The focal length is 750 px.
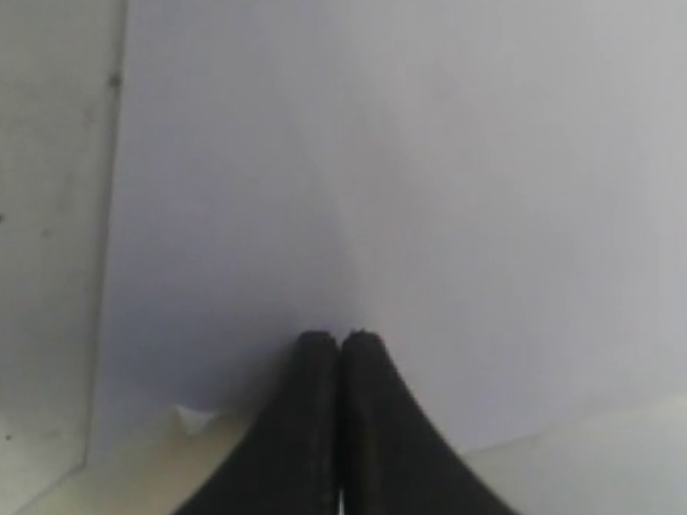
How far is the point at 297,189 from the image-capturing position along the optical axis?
12.0 centimetres

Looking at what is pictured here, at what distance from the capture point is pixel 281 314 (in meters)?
0.126

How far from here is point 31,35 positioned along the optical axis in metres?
0.092

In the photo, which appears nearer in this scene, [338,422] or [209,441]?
[338,422]

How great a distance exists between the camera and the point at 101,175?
103 mm

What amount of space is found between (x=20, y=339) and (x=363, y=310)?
5.7 cm

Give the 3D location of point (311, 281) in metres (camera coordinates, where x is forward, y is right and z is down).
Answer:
(0.127, -0.005, 0.004)

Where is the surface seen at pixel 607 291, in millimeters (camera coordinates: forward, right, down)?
(169, 58, 7)

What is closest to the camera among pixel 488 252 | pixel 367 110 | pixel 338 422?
pixel 338 422

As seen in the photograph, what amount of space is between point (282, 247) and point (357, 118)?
0.080 feet

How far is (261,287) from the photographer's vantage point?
0.122m

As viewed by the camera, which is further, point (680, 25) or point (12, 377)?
point (680, 25)

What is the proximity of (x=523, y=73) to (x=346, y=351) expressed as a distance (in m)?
0.063

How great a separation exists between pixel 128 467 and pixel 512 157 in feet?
0.282

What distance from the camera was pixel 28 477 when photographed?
111 mm

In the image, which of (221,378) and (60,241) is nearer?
(60,241)

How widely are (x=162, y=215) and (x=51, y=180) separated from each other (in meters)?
0.016

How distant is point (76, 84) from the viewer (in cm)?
9.7

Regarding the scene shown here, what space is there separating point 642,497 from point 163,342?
0.476 ft

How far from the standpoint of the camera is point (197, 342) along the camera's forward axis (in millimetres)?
119

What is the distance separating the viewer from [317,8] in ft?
0.365

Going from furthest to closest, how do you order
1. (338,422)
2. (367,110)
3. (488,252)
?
(488,252)
(367,110)
(338,422)

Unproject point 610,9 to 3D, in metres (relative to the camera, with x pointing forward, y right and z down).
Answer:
(0.143, 0.051, -0.048)
